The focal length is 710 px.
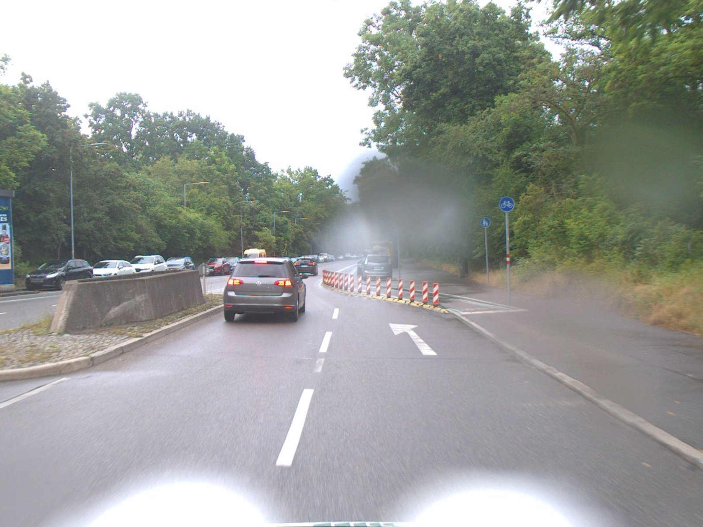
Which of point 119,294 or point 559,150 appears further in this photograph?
point 559,150

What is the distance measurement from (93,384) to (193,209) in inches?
2239

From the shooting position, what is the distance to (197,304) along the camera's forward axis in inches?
724

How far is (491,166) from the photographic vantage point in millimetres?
34493

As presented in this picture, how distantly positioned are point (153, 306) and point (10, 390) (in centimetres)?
653

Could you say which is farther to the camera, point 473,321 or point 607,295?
point 607,295

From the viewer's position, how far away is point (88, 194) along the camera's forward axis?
4902 cm

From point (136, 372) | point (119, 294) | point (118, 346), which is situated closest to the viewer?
point (136, 372)

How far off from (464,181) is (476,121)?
4.40 meters

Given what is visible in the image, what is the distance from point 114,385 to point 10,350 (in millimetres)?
2310

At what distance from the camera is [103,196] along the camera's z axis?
49.9 m

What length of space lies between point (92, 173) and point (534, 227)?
3017cm

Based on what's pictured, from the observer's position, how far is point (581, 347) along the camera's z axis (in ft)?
38.3

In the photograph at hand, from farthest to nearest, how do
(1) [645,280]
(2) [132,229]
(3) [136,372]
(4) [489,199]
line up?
(2) [132,229] → (4) [489,199] → (1) [645,280] → (3) [136,372]

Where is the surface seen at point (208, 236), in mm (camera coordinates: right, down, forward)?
(-13797, -2496, 68266)

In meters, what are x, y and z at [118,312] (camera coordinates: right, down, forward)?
(-4.52, 0.91, 13.66)

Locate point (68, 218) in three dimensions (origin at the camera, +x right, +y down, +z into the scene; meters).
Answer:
(-18.07, -2.75, 44.80)

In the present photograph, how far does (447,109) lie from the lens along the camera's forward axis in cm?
4017

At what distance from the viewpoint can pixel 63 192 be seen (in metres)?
43.8

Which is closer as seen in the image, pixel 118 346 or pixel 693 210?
pixel 118 346

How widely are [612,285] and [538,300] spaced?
159 inches

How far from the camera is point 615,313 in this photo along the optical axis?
53.8 feet

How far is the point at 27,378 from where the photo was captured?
349 inches
